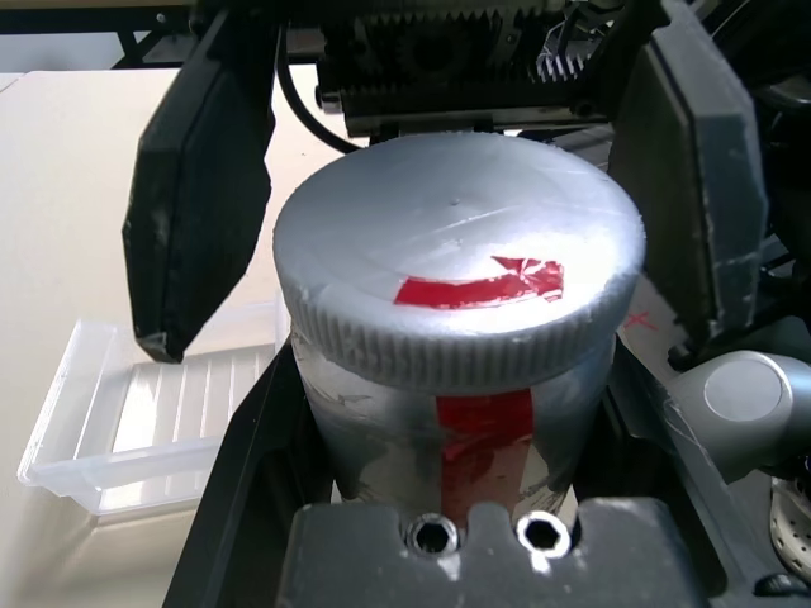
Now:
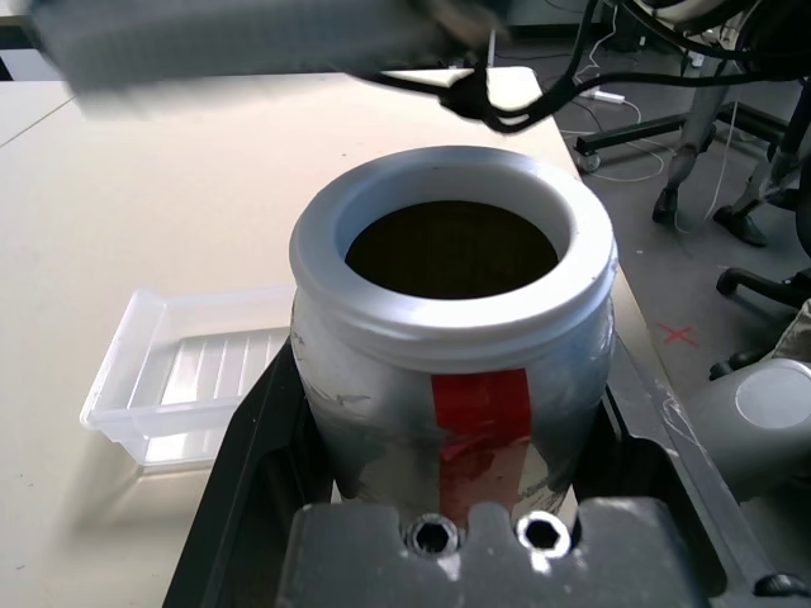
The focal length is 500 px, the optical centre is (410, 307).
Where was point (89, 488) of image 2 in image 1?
[35, 545]
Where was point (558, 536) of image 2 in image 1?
on the gripper
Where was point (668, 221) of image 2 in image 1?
hidden
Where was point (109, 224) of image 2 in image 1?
[47, 242]
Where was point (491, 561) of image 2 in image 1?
on the gripper
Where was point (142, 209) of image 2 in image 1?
[84, 223]
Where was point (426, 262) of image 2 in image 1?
moved
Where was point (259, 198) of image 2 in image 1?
hidden
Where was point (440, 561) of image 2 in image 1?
on the gripper
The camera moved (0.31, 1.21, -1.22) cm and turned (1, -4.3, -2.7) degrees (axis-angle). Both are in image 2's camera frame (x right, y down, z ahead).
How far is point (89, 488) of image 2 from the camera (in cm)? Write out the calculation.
Match in image 1: (35, 545)
Lens distortion: small
Corrected for the turn = (35, 545) rotated by (-1, 4.3, 2.7) degrees = (78, 527)
Parallax in y = 527 - 488 = 39 px
Pixels from centre = 527 - 307 = 220 px
Depth = (focal length * move down - pixels from centre * move ahead) / parallax = (500 * 1.21 - 220 * (-1.22)) / 39 = (605 - (-268.4)) / 39 = 873.4 / 39 = 22.4 cm
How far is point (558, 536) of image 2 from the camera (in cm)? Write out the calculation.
Match in image 1: it moves with the camera, so can't triangulate
Depth ≈ 6.7 cm
